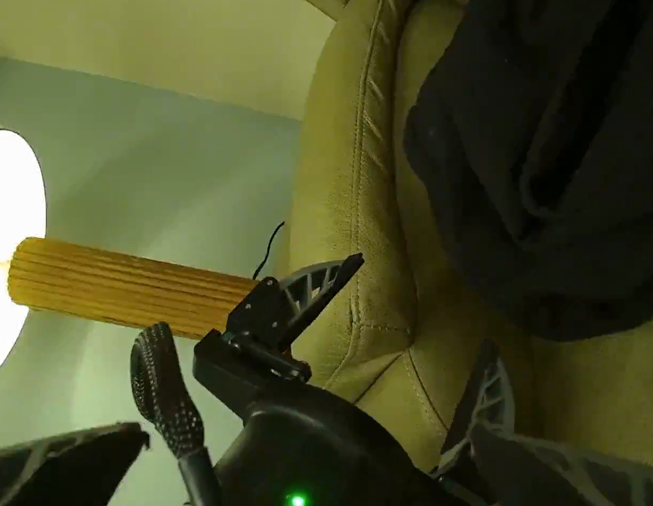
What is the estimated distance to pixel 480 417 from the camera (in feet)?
0.77

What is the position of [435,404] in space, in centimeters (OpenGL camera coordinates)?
(7.2, -9.8, -33.6)

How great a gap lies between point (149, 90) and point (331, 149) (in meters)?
1.31

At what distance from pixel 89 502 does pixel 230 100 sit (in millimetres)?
1579

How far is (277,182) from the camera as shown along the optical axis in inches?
58.61

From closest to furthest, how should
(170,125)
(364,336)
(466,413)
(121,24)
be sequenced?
(466,413) < (364,336) < (121,24) < (170,125)

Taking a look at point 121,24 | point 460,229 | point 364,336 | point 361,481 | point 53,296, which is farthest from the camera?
point 121,24

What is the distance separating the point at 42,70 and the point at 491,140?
1.64 m

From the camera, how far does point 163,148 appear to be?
1.46m

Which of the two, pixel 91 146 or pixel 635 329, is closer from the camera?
pixel 635 329

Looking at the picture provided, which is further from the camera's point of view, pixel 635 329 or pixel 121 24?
pixel 121 24

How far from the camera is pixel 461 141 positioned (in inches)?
10.17

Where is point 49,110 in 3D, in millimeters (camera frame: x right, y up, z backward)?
(-788, 416, -1430)

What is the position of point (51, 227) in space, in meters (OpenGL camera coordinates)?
(-0.692, 0.073, -1.262)

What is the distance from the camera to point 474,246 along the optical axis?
10.40 inches

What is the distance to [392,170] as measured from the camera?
41.2 cm

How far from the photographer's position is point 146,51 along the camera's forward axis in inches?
56.65

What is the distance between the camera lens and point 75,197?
1.32 m

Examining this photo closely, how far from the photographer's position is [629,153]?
0.19 m

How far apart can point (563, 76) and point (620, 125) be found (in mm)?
29

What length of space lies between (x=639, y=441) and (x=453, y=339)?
13.8 cm

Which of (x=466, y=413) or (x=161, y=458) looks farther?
(x=161, y=458)

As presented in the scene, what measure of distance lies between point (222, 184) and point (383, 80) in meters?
1.04
